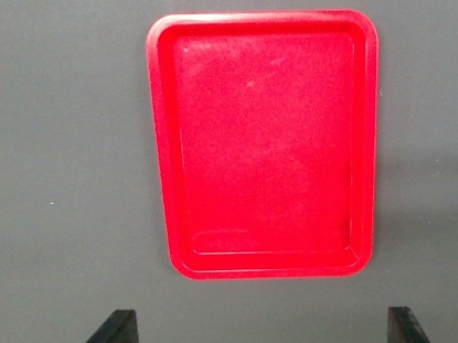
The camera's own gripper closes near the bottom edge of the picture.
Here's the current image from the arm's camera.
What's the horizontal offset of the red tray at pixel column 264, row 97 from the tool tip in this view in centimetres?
2.4 cm to the left

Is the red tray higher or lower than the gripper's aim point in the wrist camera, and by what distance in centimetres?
12.5 cm up

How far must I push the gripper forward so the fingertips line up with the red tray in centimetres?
37.5 cm

